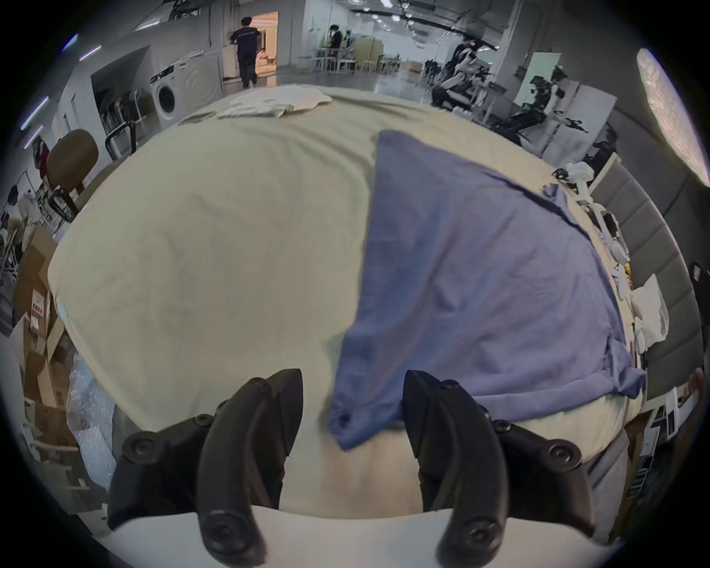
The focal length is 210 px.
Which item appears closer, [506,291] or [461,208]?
[506,291]

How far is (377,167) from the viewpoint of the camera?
269 mm

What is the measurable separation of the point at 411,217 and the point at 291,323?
0.172m

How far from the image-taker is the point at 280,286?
168 mm

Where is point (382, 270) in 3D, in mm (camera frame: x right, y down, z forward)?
(24, -13, 189)

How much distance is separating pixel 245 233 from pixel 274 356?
0.125 m

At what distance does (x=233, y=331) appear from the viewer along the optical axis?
0.145m

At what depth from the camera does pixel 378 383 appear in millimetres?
136

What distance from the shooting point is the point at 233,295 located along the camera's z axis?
0.158 metres

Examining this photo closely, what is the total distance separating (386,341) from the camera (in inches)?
5.88

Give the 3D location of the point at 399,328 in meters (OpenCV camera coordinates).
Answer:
(0.034, 0.034, 0.156)

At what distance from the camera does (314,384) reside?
0.447 ft

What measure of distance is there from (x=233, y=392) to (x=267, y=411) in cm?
8.4

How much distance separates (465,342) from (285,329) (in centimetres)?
15.0

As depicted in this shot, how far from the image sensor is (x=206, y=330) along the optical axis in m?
0.141

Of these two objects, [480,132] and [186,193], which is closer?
[186,193]

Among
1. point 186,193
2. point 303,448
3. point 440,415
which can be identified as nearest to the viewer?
point 440,415

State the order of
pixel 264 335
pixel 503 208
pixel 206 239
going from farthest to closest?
pixel 503 208
pixel 206 239
pixel 264 335

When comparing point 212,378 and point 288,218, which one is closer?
point 212,378

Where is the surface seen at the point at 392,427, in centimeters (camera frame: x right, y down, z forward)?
(2.7, 10.4, 12.8)

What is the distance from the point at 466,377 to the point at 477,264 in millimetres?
125

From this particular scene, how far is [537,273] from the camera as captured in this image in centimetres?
22.4

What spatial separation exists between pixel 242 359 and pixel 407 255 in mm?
172
